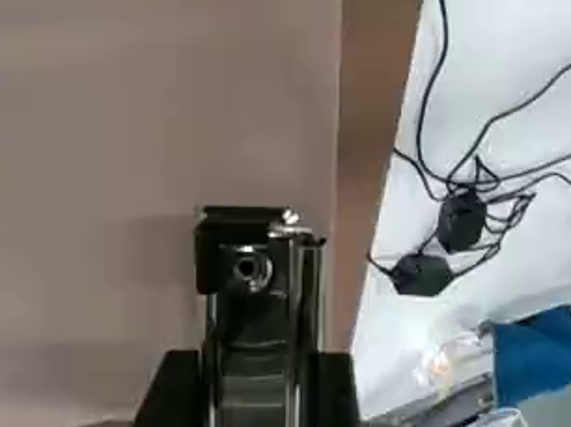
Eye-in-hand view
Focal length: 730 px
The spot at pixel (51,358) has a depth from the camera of 172 millimeters.
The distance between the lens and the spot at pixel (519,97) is 838 millimeters.
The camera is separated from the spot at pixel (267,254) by 150 millimeters.
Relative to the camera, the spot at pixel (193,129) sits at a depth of 161 millimeters.
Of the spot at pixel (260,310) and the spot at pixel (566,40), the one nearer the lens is the spot at pixel (260,310).
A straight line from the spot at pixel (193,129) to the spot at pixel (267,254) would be 33 millimeters long.
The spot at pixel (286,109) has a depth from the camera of 160 millimeters.
